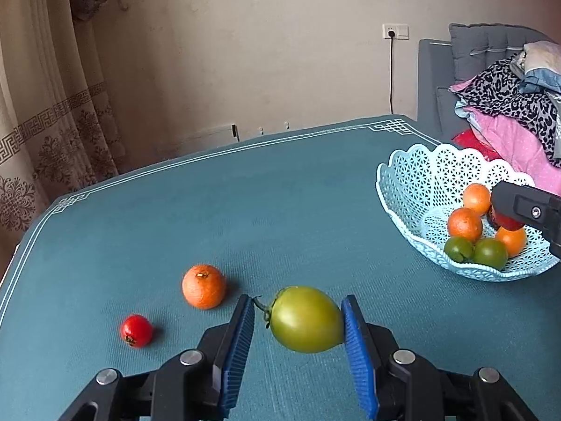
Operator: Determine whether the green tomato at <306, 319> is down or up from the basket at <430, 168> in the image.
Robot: Down
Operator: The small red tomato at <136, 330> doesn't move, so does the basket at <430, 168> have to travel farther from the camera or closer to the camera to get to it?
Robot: Closer
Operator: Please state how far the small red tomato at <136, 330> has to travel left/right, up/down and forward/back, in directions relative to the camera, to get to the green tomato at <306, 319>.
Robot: 13.7 cm right; 4.9 cm up; 9.9 cm back
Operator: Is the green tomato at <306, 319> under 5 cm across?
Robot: Yes
